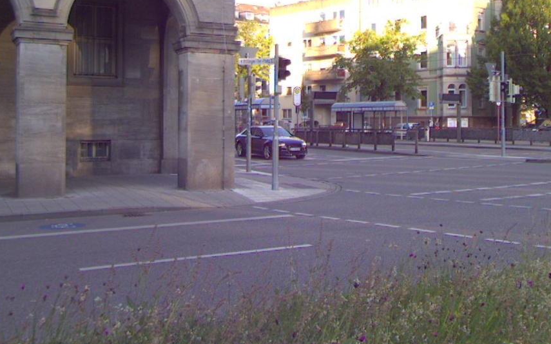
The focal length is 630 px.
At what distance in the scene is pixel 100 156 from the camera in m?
17.3

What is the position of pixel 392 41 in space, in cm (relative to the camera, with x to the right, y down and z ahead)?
(1190, -1266, 6288)

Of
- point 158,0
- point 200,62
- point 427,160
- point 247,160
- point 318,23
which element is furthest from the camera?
point 318,23

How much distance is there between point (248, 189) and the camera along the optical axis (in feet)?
48.6

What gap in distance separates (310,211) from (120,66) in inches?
329

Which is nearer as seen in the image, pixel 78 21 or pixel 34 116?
pixel 34 116

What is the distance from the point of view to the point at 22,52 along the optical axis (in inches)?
512

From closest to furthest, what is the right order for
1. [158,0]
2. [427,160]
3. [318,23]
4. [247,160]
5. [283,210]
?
[283,210]
[158,0]
[427,160]
[247,160]
[318,23]

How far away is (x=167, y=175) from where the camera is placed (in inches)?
658

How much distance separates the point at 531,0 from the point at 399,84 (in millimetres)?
14682

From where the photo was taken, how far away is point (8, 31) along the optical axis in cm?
1330

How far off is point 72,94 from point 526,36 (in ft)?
150

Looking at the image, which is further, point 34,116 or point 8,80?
point 8,80

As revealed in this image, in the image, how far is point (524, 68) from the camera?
54085 millimetres

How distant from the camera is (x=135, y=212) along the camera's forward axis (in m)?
11.7

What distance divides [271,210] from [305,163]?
12.1 meters

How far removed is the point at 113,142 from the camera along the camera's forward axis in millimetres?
17470

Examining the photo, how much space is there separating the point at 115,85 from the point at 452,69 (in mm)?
49689

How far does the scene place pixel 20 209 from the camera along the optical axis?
38.2 ft

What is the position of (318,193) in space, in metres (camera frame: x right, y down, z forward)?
(1.01, 0.47, 14.84)

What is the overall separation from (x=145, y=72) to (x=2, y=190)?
5.49m

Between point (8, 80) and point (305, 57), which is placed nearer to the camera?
point (8, 80)

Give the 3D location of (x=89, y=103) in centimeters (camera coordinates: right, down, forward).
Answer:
(-497, -177, 1709)
